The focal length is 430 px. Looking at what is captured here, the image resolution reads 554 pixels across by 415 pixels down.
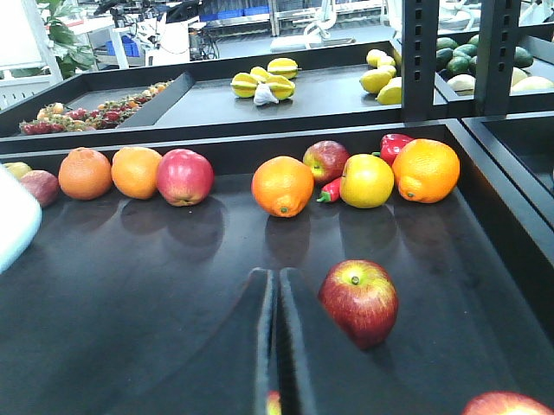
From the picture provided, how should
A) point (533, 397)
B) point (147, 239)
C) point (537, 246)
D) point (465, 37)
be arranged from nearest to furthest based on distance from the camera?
point (533, 397) < point (537, 246) < point (147, 239) < point (465, 37)

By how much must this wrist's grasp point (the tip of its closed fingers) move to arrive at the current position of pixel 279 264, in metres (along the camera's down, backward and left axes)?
(0.063, -0.449, -0.004)

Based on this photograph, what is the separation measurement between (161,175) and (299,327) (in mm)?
664

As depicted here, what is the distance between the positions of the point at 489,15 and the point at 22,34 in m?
1.461

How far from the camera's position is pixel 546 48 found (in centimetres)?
126.8

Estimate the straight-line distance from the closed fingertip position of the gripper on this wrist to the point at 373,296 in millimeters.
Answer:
293

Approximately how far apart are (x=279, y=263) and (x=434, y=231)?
21.9 cm

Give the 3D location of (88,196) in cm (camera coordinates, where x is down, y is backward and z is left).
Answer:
(0.5, -80.2, 34.7)

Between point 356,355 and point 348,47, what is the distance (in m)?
1.502

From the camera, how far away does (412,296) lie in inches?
19.17

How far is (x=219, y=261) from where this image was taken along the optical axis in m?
0.591

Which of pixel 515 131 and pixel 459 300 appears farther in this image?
pixel 515 131

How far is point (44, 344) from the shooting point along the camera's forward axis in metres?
0.492

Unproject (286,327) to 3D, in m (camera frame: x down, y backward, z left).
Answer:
(0.028, -0.091, -0.002)

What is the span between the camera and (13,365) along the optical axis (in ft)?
1.538

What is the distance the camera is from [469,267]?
1.696 feet

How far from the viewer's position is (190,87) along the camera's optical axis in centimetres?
153.0

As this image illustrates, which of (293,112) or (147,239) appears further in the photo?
(293,112)

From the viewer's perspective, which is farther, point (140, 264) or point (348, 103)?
point (348, 103)

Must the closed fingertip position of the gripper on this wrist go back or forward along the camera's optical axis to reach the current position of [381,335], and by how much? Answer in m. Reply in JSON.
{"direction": "forward", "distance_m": 0.282}

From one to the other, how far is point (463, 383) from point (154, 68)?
1.493m

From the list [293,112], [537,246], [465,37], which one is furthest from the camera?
[465,37]

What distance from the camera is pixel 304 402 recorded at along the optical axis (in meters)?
0.062

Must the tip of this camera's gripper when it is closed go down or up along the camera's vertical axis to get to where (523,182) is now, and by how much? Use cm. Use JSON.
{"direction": "up", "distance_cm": 4.4}

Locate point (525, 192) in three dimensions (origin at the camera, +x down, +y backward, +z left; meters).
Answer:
(-0.002, -0.525, -0.302)

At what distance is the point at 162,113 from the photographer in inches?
50.05

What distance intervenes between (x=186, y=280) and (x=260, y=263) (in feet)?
0.327
